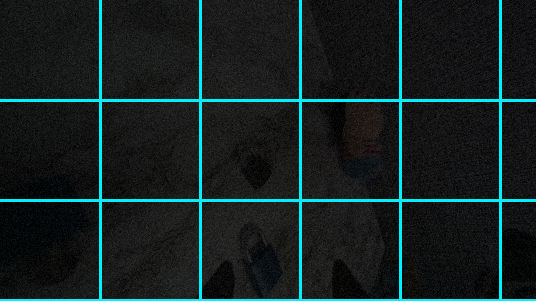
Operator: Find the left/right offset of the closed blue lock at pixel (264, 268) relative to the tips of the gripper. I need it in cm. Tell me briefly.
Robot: From here, 1.8 centimetres to the left.
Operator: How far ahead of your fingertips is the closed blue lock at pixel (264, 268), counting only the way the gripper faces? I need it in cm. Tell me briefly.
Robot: Something like 7.9 centimetres.
